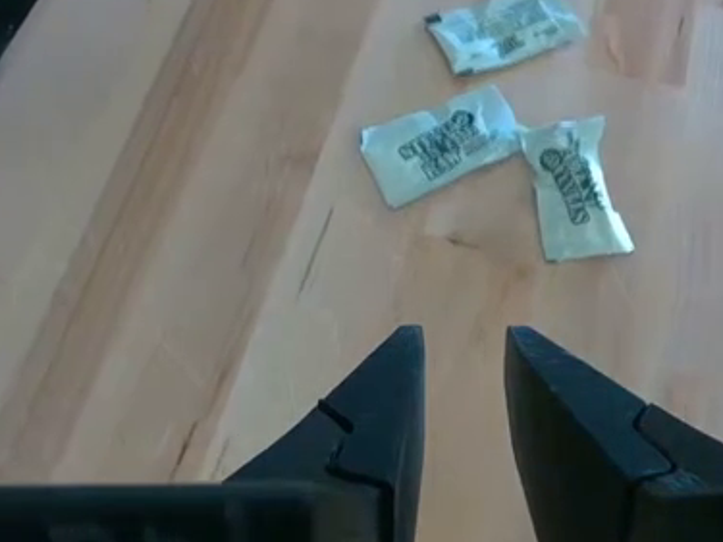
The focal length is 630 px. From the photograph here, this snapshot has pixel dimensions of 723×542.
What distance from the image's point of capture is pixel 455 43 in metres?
0.254

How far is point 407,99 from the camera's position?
24.9 cm

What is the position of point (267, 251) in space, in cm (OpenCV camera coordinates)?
(-3.3, -0.7, 23.0)

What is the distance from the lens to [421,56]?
25.5 cm

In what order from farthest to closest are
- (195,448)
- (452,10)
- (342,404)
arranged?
(452,10) > (195,448) > (342,404)

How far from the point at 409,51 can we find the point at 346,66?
1.07 inches

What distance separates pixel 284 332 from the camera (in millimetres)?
219

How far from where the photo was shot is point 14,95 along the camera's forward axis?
0.259m

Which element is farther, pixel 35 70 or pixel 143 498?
pixel 35 70

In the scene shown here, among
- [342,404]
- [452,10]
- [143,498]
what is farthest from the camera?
[452,10]

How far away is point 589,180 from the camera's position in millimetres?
227

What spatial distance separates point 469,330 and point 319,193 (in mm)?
75

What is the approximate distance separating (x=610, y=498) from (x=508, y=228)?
0.169 m

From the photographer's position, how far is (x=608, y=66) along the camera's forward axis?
24.9 centimetres

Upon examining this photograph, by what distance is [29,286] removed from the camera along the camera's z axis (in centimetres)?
23.0

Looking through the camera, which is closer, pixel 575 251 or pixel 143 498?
pixel 143 498

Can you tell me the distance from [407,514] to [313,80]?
20.7 centimetres

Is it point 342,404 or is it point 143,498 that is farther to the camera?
point 342,404

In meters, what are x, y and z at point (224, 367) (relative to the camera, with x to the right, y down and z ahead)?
(-0.045, 0.032, 0.216)

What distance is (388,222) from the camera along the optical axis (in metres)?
0.231

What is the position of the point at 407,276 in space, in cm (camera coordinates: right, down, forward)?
(1.7, 0.2, 22.3)

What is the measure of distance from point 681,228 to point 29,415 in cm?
23.5

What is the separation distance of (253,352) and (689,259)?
0.159 metres
